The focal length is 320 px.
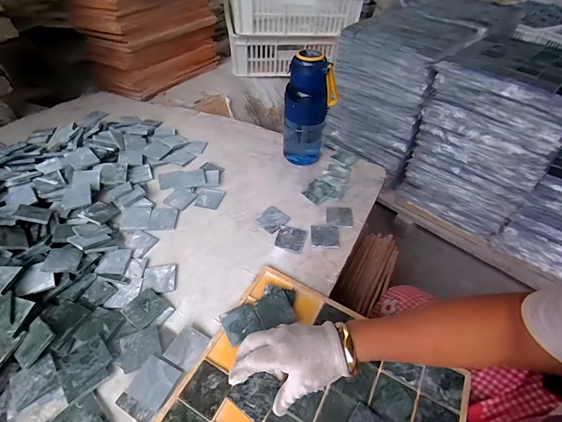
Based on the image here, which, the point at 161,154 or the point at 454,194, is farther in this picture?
the point at 454,194

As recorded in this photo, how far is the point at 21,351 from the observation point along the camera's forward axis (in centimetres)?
41.7

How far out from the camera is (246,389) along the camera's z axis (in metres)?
0.37

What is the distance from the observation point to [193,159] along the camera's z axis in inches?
28.15

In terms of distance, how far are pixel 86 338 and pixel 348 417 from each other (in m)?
0.36

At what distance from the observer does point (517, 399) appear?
1.368 ft

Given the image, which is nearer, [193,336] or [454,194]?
[193,336]

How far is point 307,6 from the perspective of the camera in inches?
42.75

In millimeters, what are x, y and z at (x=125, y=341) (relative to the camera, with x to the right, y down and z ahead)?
(-212, 177, 431)

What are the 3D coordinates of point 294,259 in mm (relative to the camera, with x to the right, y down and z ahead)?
(23, 81, 535)

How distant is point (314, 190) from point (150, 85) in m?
0.66

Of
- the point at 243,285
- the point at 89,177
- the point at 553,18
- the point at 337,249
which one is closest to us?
the point at 243,285

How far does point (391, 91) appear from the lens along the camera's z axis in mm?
1024

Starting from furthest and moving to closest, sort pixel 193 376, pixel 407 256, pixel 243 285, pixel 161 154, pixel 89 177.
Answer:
pixel 407 256 > pixel 161 154 > pixel 89 177 > pixel 243 285 > pixel 193 376

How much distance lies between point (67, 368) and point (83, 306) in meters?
0.09

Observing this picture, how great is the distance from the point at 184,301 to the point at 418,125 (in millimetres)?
871

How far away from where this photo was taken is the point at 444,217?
1.08 metres

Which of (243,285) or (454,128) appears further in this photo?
(454,128)

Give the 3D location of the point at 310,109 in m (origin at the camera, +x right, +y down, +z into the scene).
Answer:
(0.057, -0.198, 0.618)

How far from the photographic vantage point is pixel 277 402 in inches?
14.12

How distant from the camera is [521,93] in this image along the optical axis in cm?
72.0

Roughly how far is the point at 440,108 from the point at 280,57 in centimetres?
60.7

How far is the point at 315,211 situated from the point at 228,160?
0.796ft
